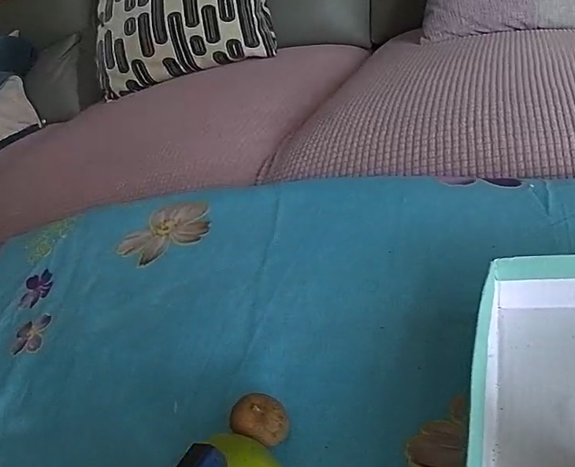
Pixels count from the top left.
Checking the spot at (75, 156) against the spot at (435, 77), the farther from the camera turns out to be the spot at (75, 156).
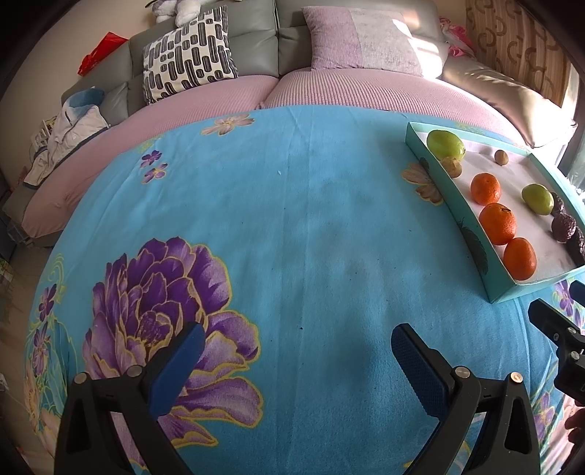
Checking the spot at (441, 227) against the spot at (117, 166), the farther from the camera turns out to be the spot at (117, 166).
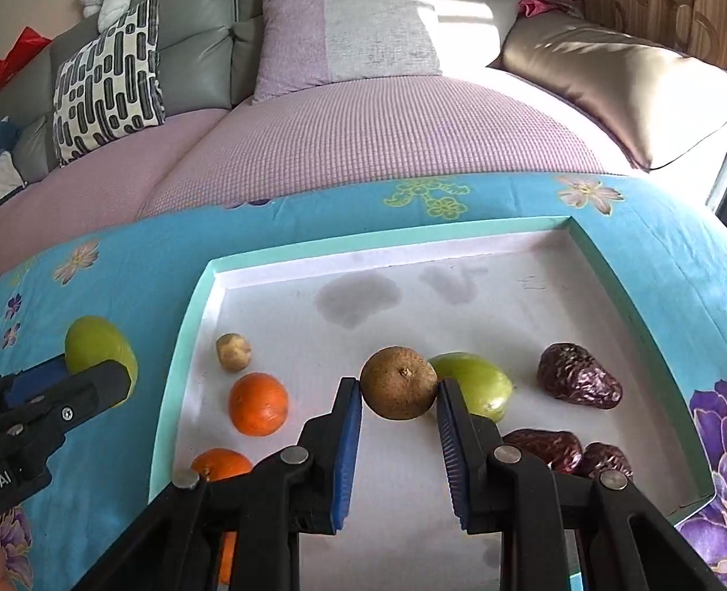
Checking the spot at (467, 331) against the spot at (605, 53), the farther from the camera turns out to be the spot at (605, 53).
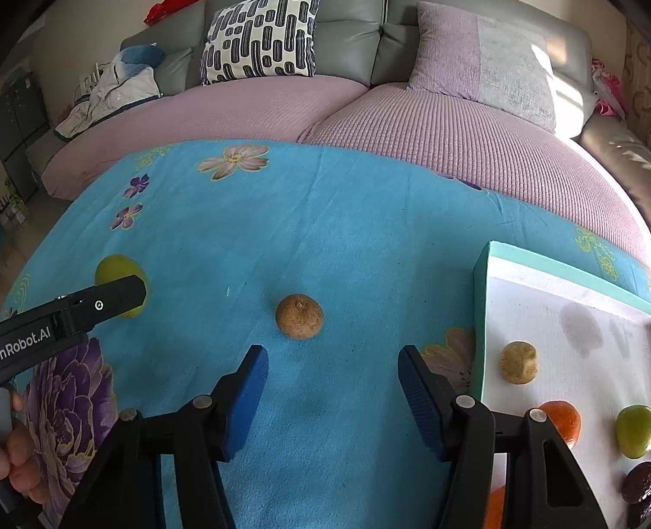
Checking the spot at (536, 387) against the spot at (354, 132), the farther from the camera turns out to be the spot at (354, 132).
